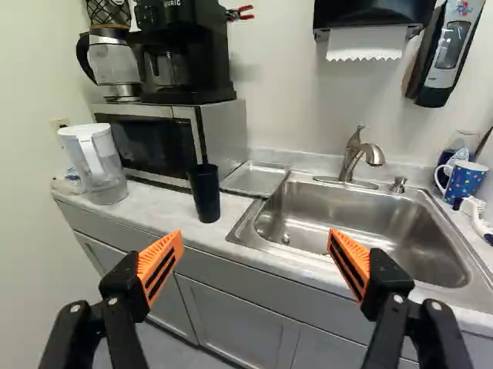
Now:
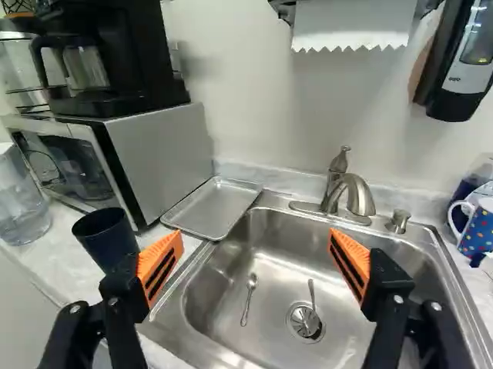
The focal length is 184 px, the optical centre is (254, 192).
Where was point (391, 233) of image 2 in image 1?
[394, 193]
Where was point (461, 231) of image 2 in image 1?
[444, 187]
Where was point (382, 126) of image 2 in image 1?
[383, 115]
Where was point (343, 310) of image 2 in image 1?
hidden
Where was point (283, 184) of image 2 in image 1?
[305, 165]
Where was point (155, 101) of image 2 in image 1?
[220, 95]
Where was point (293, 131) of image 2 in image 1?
[315, 121]
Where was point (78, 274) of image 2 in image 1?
[168, 218]
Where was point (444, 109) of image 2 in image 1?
[426, 99]
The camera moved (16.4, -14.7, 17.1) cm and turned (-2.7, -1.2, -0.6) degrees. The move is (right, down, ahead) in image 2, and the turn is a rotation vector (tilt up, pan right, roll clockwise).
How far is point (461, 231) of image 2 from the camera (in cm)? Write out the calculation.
In image 1: (444, 187)
Lens distortion: too large to triangulate
Estimated depth: about 48.4 cm
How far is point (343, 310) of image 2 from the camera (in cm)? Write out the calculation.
In image 1: hidden, so can't triangulate
Estimated depth: about 55.7 cm
